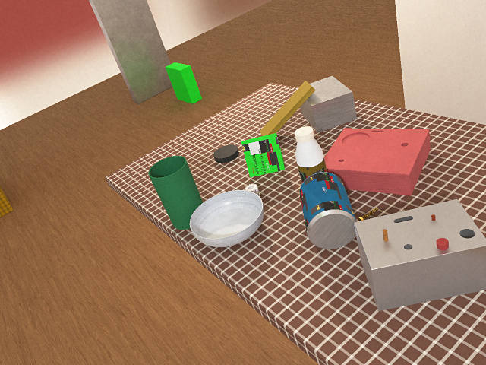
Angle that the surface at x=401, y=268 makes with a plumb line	1°
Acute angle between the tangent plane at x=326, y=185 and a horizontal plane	12°
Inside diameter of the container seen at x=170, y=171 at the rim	67 millimeters
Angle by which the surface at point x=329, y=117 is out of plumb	0°
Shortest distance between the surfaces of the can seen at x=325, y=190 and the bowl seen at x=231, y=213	64 millimeters
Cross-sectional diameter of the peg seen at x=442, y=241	13 millimeters
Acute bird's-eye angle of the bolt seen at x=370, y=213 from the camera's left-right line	32°
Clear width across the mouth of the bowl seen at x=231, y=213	129 millimeters
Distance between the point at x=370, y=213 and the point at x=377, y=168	82 millimeters
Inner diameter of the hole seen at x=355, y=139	51 millimeters
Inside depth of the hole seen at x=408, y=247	7 millimeters
